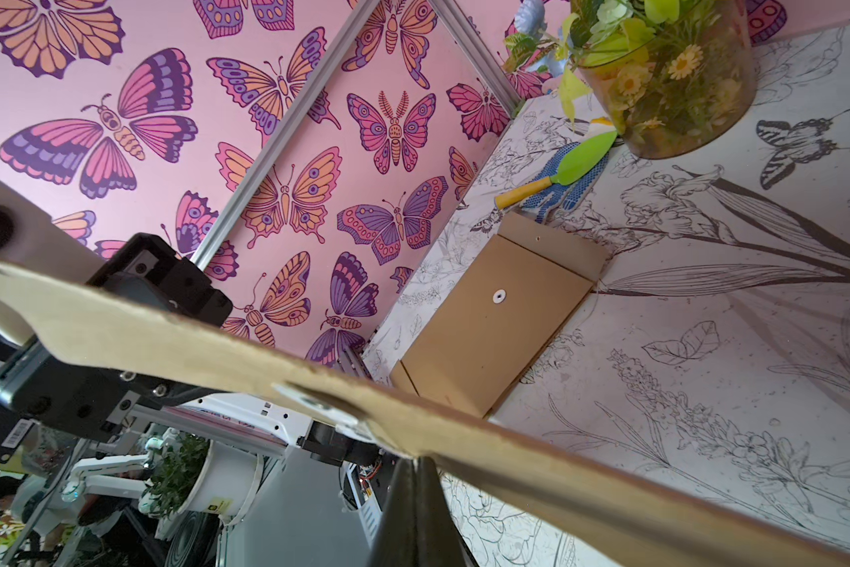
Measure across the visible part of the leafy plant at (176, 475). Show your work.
Physical size ≈ 9.3 cm
Opposite edges: (158, 470), (195, 482)
Size in pixels = √((195 - 158)² + (482 - 470)²) = 39 px
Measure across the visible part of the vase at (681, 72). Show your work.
Physical size ≈ 14.4 cm
Opposite edges: (660, 31), (714, 138)
Size in pixels = √((714 - 660)² + (138 - 31)²) = 120 px
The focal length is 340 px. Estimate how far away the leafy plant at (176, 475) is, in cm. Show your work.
Depth = focal length × physical size / size in pixels = 340 × 9.3 / 39 = 81.1 cm
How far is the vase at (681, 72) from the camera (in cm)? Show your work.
Depth = focal length × physical size / size in pixels = 340 × 14.4 / 120 = 40.8 cm
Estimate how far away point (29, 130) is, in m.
0.540
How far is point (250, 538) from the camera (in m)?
0.777
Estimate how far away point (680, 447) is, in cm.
30.9
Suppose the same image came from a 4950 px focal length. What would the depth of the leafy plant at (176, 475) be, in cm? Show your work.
Depth = focal length × physical size / size in pixels = 4950 × 9.3 / 39 = 1180.4 cm
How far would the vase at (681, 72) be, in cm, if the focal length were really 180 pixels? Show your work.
Depth = focal length × physical size / size in pixels = 180 × 14.4 / 120 = 21.6 cm
